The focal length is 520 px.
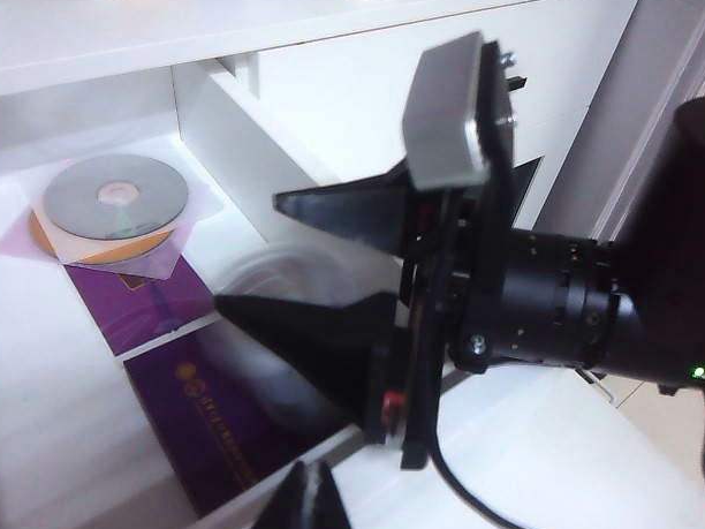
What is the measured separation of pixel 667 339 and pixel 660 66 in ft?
2.388

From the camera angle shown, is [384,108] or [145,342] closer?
[145,342]

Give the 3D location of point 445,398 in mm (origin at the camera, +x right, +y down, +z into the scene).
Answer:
(41, 60, 232)

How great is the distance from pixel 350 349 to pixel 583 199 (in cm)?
87.7

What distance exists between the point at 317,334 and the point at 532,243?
0.096m

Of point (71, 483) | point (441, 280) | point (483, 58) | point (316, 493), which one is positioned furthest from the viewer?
point (71, 483)

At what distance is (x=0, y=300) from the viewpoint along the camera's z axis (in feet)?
1.293

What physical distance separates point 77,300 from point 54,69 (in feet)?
0.537

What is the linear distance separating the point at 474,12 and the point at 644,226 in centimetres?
44.6

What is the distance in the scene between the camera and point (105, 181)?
1.607 feet

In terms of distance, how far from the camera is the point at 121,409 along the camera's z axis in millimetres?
343

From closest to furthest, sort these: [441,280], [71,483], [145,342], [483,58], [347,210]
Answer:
[483,58]
[441,280]
[347,210]
[71,483]
[145,342]

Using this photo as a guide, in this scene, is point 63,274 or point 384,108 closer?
point 63,274

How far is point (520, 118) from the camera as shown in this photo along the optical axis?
745mm

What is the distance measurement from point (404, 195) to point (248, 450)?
17.7cm

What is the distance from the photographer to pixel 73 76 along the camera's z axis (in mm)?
363

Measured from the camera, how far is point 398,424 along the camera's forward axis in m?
0.186

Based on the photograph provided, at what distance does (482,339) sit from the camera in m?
0.205

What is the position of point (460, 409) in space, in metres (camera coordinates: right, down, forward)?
(0.047, 0.064, 0.229)

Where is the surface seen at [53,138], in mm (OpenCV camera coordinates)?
(-273, -115, 486)

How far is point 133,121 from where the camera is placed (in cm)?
51.9

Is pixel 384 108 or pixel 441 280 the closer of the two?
pixel 441 280

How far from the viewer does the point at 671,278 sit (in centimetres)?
18.0
